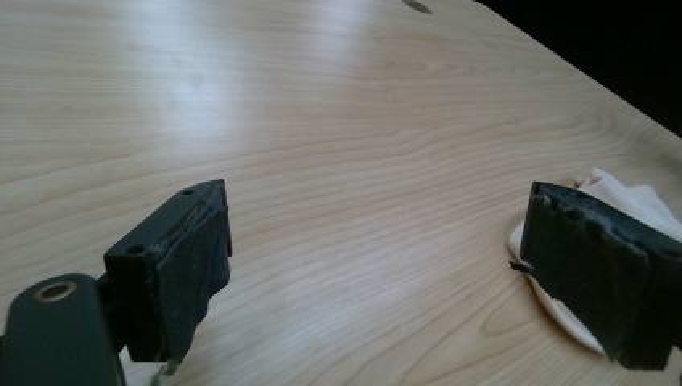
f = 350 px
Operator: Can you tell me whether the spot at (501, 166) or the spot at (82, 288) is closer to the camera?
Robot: the spot at (82, 288)
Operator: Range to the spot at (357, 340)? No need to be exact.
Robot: 130 millimetres
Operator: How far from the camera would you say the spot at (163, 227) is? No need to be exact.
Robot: 69 millimetres
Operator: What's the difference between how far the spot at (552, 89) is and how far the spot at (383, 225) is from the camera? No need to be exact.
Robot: 264 millimetres
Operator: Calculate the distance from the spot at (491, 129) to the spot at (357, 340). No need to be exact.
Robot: 233 millimetres
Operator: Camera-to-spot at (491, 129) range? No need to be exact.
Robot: 296 millimetres
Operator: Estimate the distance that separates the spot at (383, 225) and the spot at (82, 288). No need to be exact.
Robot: 132 millimetres
